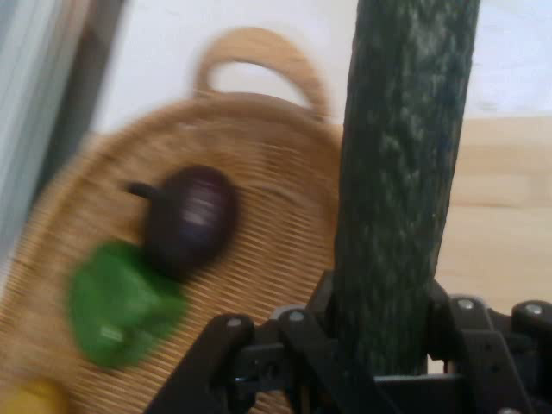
Find the true width of the green bell pepper at (125, 306).
A: 153 mm
B: 74 mm
B
i need the depth for the green bell pepper at (125, 306)
A: 343 mm
B: 741 mm
C: 1600 mm
A
